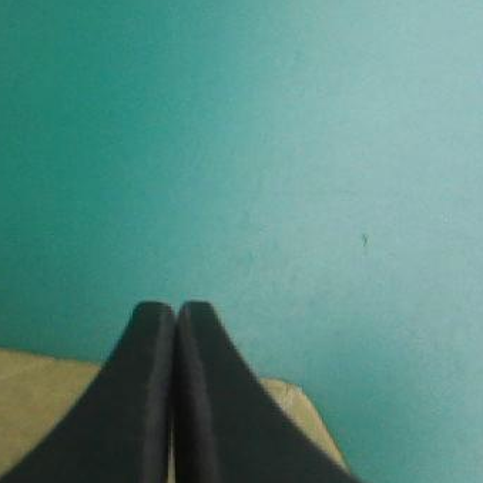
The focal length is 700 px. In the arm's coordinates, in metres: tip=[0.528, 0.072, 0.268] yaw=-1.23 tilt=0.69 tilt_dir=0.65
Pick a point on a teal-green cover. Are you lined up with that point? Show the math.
Teal-green cover: at (311, 73)
Where the gripper would land if it went straight down: (271, 368)
Gap right in the image ≈ 0.021 m
Gap up in the image ≈ 0.126 m
Image right, in the arm's axes = (cos(yaw), sin(yaw)) = (cos(-1.23), sin(-1.23)) = (0.334, -0.942)
Image up, in the arm's axes = (-sin(yaw), cos(yaw)) = (0.942, 0.334)
Move = gap right · image right + gap up · image up = 0.021 · (0.334, -0.942) + 0.126 · (0.942, 0.334) = (0.126, 0.022) m
Goal = tip + move = (0.528, 0.072) + (0.126, 0.022) = (0.654, 0.094) m
Distance to move = √(0.126² + 0.022²) = 0.128 m
Lined up (within 0.02 m)? 0.128 ≥ 0.02, so no
